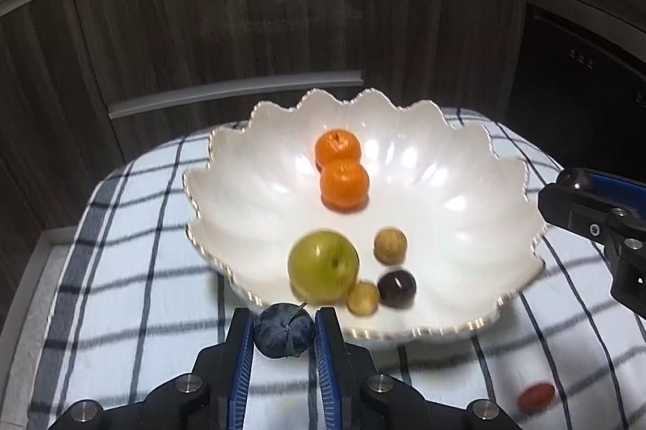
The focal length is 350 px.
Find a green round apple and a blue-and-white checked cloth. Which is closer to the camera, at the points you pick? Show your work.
Green round apple: at (323, 262), depth ≈ 21.5 cm
Blue-and-white checked cloth: at (138, 305), depth ≈ 25.1 cm
Depths: 21.5 < 25.1
Closer to the camera: green round apple
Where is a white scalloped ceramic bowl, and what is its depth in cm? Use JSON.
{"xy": [440, 185], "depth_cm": 31.3}
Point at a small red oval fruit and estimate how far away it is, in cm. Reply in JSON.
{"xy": [537, 395], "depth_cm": 16.1}
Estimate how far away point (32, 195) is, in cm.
81.2
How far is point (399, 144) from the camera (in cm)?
34.1
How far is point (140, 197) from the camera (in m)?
0.344
